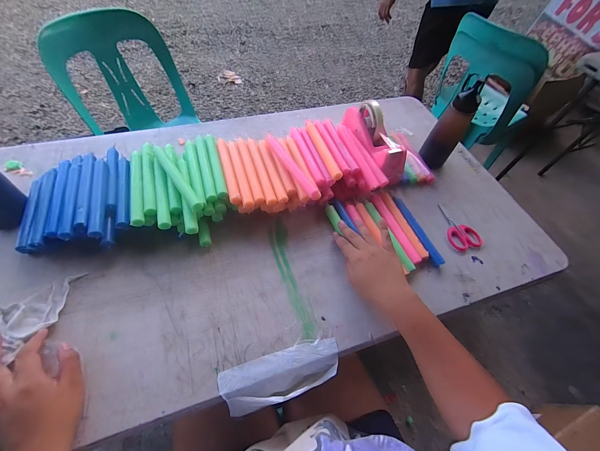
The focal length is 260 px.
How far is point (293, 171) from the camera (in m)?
0.466
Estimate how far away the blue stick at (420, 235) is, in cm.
50.5
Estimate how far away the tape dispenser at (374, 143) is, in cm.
55.2
